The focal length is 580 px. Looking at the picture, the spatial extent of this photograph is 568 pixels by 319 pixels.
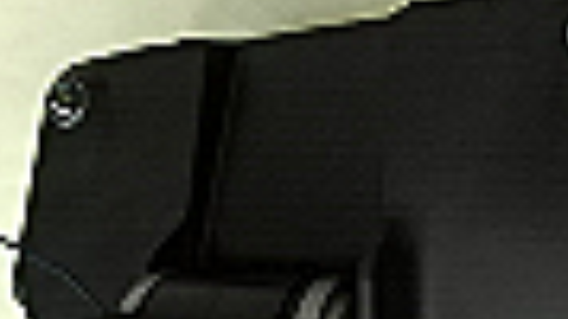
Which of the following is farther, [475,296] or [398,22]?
[398,22]

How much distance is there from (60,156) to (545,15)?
51.7 cm

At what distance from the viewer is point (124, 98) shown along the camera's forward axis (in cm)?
64.0

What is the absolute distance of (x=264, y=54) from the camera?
0.622 m

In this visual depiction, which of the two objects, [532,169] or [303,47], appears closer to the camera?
[532,169]

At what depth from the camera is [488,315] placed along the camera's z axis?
410mm

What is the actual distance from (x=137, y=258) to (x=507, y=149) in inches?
14.09

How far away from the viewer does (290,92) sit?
587 millimetres

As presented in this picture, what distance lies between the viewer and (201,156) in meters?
0.579

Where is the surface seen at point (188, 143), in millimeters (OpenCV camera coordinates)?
(-93, -16, 580)

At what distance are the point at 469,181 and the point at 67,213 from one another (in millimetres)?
429

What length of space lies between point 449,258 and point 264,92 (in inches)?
10.62

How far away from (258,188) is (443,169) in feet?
0.637

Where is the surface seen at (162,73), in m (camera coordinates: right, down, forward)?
(-0.126, -0.091, 0.622)

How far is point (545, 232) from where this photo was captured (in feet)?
1.341

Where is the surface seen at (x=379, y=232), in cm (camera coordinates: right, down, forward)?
(7.6, 5.8, 45.0)

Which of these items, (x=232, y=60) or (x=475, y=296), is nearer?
(x=475, y=296)

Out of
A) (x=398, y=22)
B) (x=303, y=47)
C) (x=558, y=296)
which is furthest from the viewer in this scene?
(x=303, y=47)

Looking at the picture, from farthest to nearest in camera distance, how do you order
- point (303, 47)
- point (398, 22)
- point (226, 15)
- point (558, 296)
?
point (226, 15) > point (303, 47) > point (398, 22) > point (558, 296)

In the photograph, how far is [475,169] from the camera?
435 millimetres

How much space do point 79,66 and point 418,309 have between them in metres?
0.471

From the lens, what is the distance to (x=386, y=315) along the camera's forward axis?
1.414 feet

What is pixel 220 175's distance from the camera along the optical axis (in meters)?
0.589
